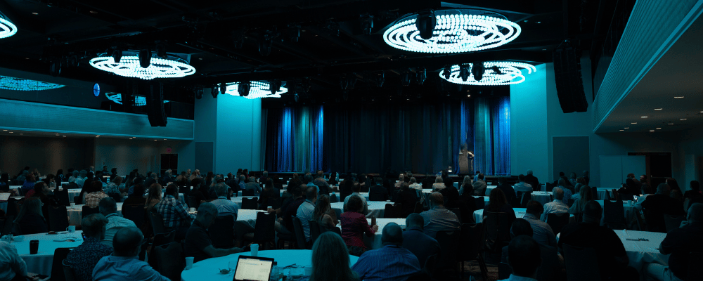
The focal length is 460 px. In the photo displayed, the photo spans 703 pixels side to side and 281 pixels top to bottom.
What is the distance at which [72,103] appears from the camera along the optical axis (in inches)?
795

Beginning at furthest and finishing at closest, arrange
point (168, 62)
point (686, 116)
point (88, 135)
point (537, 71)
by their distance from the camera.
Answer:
point (88, 135) > point (537, 71) > point (168, 62) > point (686, 116)

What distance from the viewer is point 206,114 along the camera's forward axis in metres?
23.5

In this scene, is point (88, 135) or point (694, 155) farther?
point (88, 135)

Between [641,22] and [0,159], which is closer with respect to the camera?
[641,22]

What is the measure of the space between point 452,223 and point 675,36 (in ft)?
9.81

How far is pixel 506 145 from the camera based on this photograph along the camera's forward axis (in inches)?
853

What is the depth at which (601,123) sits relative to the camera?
12.8m

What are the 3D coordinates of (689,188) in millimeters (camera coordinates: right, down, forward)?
(10437, 1488, 14312)

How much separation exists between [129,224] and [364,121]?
20.7m

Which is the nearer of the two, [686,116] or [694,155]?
[686,116]

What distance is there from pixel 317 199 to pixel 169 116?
1894 centimetres

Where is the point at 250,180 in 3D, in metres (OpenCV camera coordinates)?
(-2.88, 1.14, 13.24)

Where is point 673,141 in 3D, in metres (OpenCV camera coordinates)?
(11.00, 0.04, 15.80)

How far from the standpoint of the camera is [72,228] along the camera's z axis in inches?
222

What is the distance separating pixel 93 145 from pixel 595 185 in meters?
22.9

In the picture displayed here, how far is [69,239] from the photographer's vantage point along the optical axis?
5.15m

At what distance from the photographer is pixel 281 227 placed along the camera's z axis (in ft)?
24.6

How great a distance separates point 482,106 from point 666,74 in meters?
17.2

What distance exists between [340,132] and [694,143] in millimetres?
16296

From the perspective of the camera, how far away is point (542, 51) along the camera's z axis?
16.1 m

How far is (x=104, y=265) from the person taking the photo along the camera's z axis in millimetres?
3084

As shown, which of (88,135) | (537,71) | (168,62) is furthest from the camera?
(88,135)
